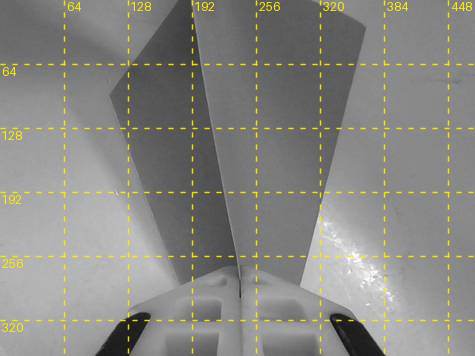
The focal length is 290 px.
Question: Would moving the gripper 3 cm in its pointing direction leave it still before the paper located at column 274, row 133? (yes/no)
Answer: Yes

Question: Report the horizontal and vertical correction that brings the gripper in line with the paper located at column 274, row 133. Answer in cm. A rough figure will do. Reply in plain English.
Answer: 1 cm right and 3 cm up in the gripper's frame.

